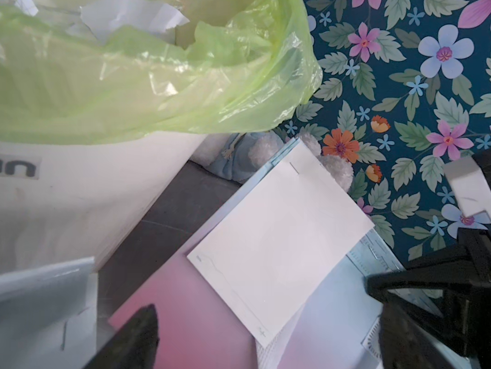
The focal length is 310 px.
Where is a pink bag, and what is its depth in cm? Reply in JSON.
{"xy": [211, 336], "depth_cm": 21.6}
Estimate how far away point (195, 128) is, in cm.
15.4
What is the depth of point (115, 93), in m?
0.11
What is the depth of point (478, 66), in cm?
54.5
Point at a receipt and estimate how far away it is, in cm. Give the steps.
Location: (278, 246)
Edge pixels: (225, 302), (337, 184)
Apparent size = √((337 − 225)² + (302 − 184)²) = 163 px
Actual size ≈ 11.7 cm
Depth = focal length × actual size / apparent size = 310 × 11.7 / 163 = 22.3 cm
